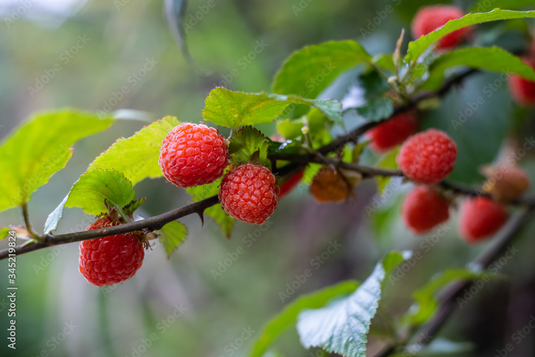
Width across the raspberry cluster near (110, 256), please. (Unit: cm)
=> 1.5 cm.
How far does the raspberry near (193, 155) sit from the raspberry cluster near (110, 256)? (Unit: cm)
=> 3.0 cm.
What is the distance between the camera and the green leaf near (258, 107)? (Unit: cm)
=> 12.6 cm.
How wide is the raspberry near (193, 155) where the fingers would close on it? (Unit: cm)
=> 1.5 cm.
